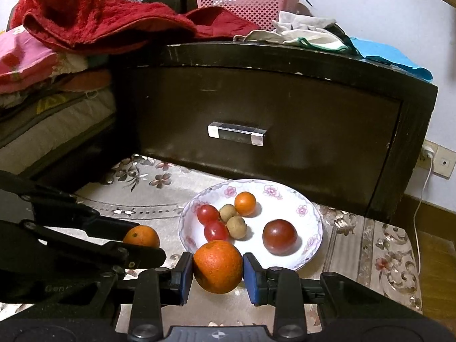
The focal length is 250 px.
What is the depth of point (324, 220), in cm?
33.5
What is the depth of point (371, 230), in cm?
31.0
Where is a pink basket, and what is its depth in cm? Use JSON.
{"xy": [258, 3], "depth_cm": 41.3}
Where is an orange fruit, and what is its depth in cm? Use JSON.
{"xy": [217, 260], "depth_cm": 12.6}
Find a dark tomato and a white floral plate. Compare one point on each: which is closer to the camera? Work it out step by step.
Dark tomato: at (280, 236), depth ≈ 27.2 cm
White floral plate: at (278, 201), depth ≈ 35.3 cm
Comparison: 27.2 < 35.3
Answer: dark tomato
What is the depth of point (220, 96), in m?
0.349
